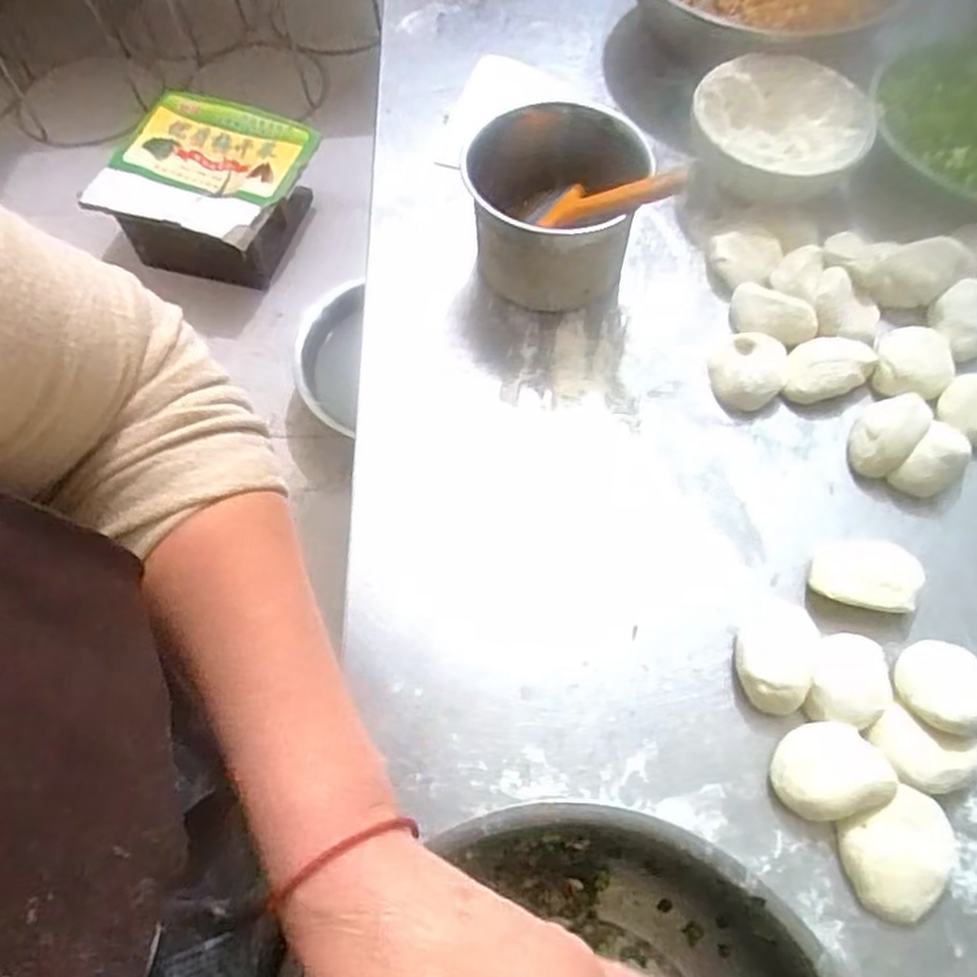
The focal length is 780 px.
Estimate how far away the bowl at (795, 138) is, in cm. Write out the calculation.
Edges: (692, 129), (877, 129)
Real size ≈ 15.3 cm
Size in pixels = 877 - 692 = 185 px
Distance = focal length · real size / size in pixels = 780 · 15.3 / 185 = 64.5 cm
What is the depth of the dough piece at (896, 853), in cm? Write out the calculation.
Edges: (849, 820), (918, 921)
Real size ≈ 6.6 cm
Size in pixels = √((918 - 849)² + (921 - 820)²) = 122 px
Distance = focal length · real size / size in pixels = 780 · 6.6 / 122 = 42.2 cm
